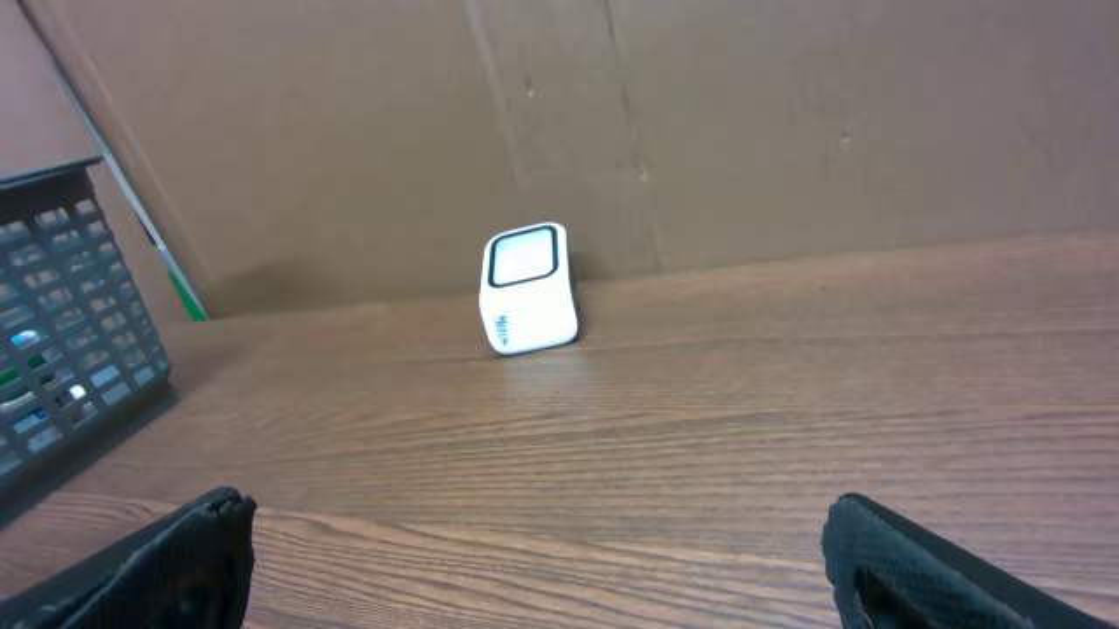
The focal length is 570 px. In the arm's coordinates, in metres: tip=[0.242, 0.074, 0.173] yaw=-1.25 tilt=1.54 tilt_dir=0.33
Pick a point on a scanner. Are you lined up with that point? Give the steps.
Scanner: pixel (527, 289)
Spot straight below the gripper: below the picture
Error right in the picture ≈ -0.066 m
Error up in the picture ≈ 0.418 m
Picture right, in the arm's axes = (cos(yaw), sin(yaw)) = (cos(-1.25), sin(-1.25)) = (0.315, -0.949)
Picture up, in the arm's axes = (-sin(yaw), cos(yaw)) = (0.949, 0.315)
Move = error right × picture right + error up × picture up = -0.066 × (0.315, -0.949) + 0.418 × (0.949, 0.315) = (0.376, 0.194) m
Target = tip + move = (0.242, 0.074) + (0.376, 0.194) = (0.618, 0.268) m
Length of the move = √(0.376² + 0.194²) = 0.423 m
Lined up (within 0.02 m)? 0.423 ≥ 0.02, so no
